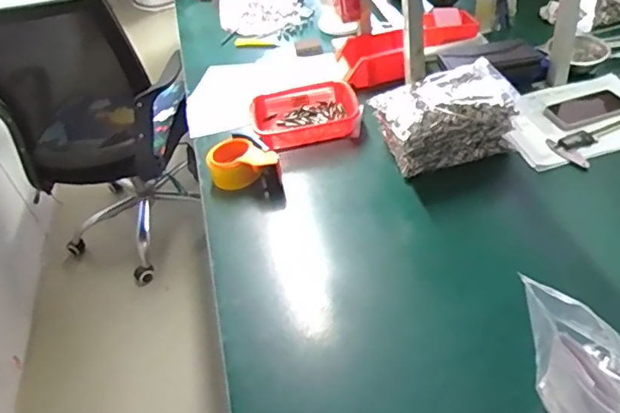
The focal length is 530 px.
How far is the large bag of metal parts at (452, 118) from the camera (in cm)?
100.2
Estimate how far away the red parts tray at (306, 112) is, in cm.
114.9
